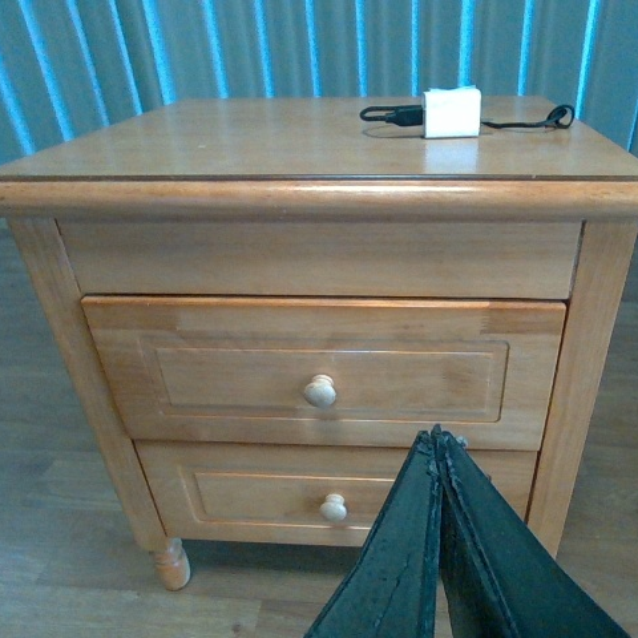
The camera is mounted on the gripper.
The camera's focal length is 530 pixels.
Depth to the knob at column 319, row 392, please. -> 41.6 centimeters.
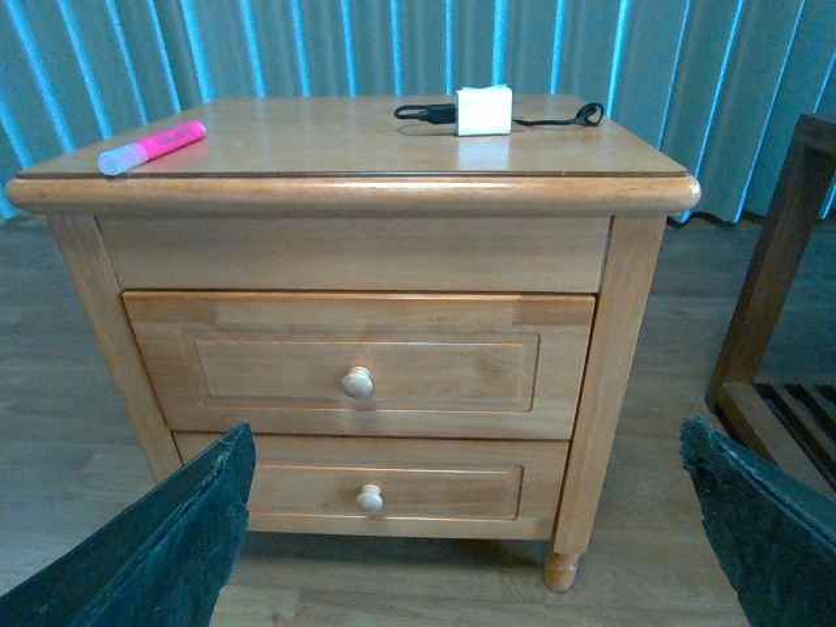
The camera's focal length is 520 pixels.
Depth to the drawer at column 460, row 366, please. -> 42.7 centimeters.
